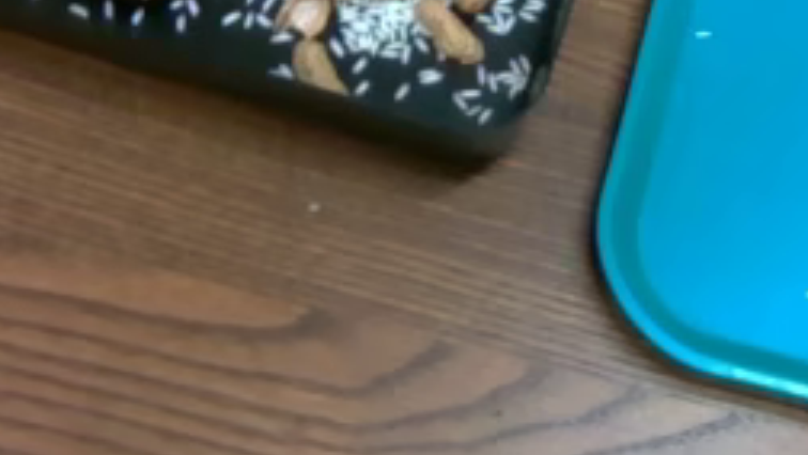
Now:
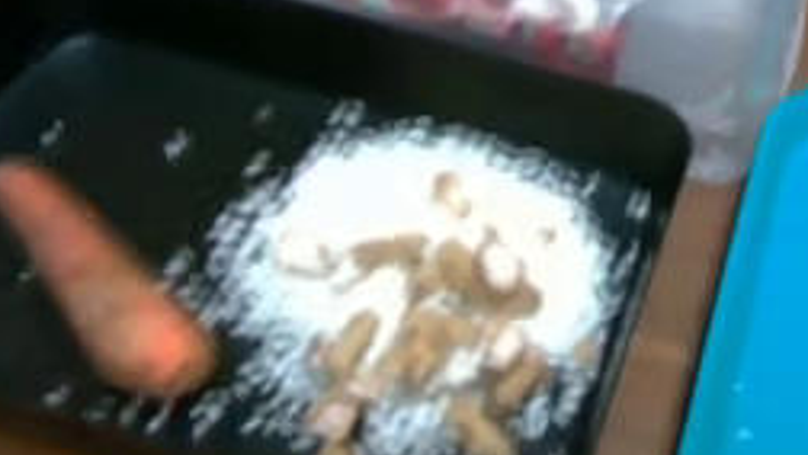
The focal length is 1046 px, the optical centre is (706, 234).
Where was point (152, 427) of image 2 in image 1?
[135, 22]
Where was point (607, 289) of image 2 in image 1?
out of view
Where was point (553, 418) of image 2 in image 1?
[520, 15]
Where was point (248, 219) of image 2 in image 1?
out of view
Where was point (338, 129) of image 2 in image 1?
out of view
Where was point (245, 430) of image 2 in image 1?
[225, 24]
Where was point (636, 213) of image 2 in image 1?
out of view
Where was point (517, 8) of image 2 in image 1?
out of view
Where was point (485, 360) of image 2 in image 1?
out of view
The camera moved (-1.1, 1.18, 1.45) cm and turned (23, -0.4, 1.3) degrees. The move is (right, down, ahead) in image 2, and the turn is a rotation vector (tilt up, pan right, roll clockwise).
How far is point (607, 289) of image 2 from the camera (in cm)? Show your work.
Same point in image 1: out of view, so can't triangulate
Depth by eye ≈ 38.1 cm
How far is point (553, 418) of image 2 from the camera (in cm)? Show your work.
Same point in image 1: (520, 15)
Lens distortion: small
Corrected for the turn = (520, 15) rotated by (-23, 0.4, -1.3) degrees = (528, 445)
Parallax in y = 445 - 418 = 27 px
Pixels from centre = 445 - 234 = 211 px
Depth = (focal length × move down - pixels from centre × move ahead) / parallax = (1046 × 1.18 - 211 × 1.45) / 27 = (1234.28 - 305.95) / 27 = 928.33 / 27 = 34.4 cm
